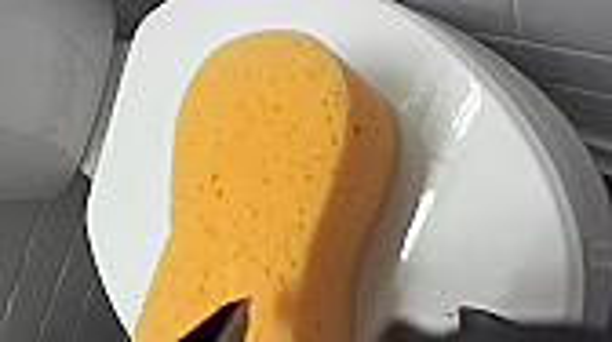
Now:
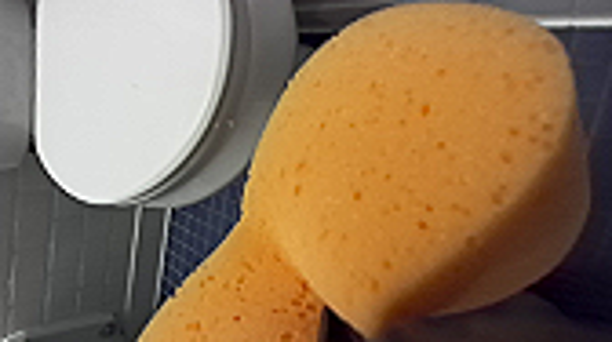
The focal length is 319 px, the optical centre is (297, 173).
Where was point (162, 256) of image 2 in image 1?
hidden
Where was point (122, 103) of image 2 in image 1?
hidden
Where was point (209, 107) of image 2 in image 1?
out of view
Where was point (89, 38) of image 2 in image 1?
hidden
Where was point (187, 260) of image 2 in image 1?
hidden
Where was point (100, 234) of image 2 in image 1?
hidden
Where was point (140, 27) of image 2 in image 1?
hidden
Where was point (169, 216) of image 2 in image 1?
hidden
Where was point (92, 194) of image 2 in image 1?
out of view
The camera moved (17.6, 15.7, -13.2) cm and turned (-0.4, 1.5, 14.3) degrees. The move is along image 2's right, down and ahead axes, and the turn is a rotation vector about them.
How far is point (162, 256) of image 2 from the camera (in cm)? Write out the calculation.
Same point in image 1: hidden, so can't triangulate
Depth by eye ≈ 115.7 cm
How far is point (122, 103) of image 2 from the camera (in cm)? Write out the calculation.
Same point in image 1: hidden, so can't triangulate
Depth by eye ≈ 34.2 cm
